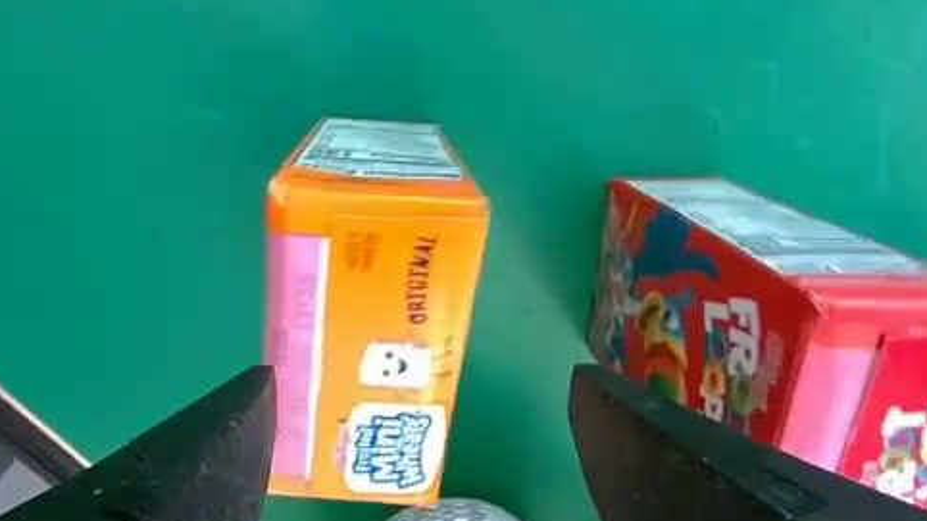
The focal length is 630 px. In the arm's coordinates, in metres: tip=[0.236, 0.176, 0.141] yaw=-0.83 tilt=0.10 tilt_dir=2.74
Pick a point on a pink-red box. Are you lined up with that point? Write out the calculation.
Pink-red box: pixel (768, 316)
Spot straight below the gripper: (441, 345)
Gap right in the image ≈ 0.074 m
Gap up in the image ≈ 0.002 m
Image right, in the arm's axes = (cos(yaw), sin(yaw)) = (cos(-0.83), sin(-0.83)) = (0.675, -0.738)
Image up, in the arm's axes = (-sin(yaw), cos(yaw)) = (0.738, 0.675)
Move = gap right × image right + gap up × image up = 0.074 × (0.675, -0.738) + 0.002 × (0.738, 0.675) = (0.051, -0.053) m
Target = tip + move = (0.236, 0.176) + (0.051, -0.053) = (0.287, 0.123) m
Distance to move = √(0.051² + (-0.053)²) = 0.074 m
Lined up (within 0.02 m)? 0.074 ≥ 0.02, so no
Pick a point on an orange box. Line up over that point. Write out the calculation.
Orange box: pixel (374, 316)
Spot straight below the gripper: (441, 345)
Gap right in the image ≈ -0.014 m
Gap up in the image ≈ 0.006 m
Image right, in the arm's axes = (cos(yaw), sin(yaw)) = (cos(-0.83), sin(-0.83)) = (0.675, -0.738)
Image up, in the arm's axes = (-sin(yaw), cos(yaw)) = (0.738, 0.675)
Move = gap right × image right + gap up × image up = -0.014 × (0.675, -0.738) + 0.006 × (0.738, 0.675) = (-0.005, 0.014) m
Target = tip + move = (0.236, 0.176) + (-0.005, 0.014) = (0.231, 0.190) m
Distance to move = √((-0.005)² + 0.014²) = 0.015 m
Already lined up (within 0.02 m)? 0.015 < 0.02, so yes
